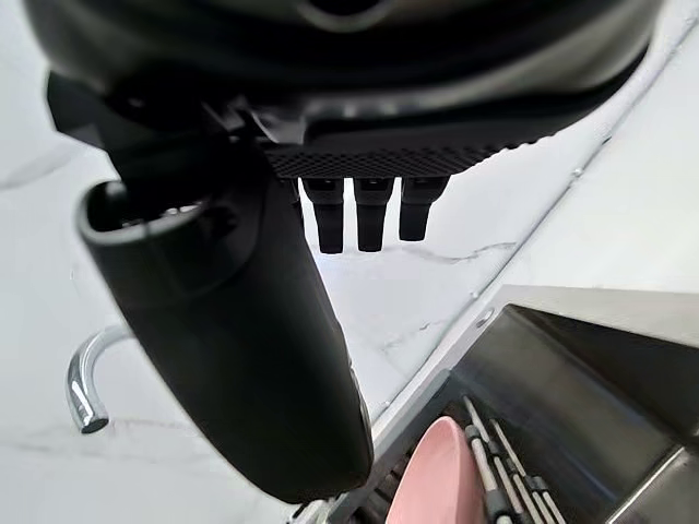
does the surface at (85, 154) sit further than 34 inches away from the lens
no
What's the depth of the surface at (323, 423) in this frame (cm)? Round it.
About 7 centimetres.
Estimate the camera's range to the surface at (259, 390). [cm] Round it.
It's roughly 6 centimetres from the lens.
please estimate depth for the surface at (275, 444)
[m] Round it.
About 0.07 metres.
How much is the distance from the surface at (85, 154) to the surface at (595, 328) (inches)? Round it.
About 23 inches, straight-line.
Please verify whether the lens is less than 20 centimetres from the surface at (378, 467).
no
